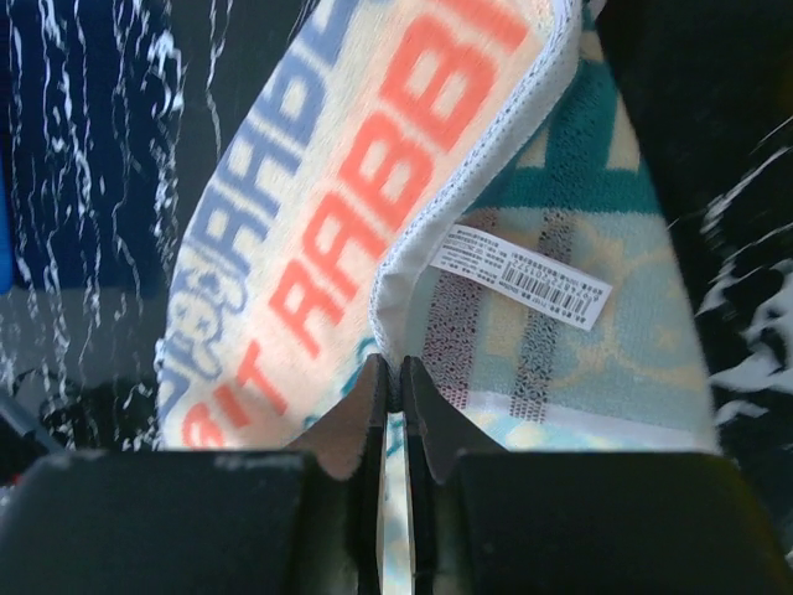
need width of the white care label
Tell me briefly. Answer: That'd be about 1.7 cm.
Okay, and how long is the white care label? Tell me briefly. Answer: That's around 5.7 cm.
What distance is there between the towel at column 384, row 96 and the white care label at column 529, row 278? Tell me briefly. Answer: About 9.4 cm, straight-line.
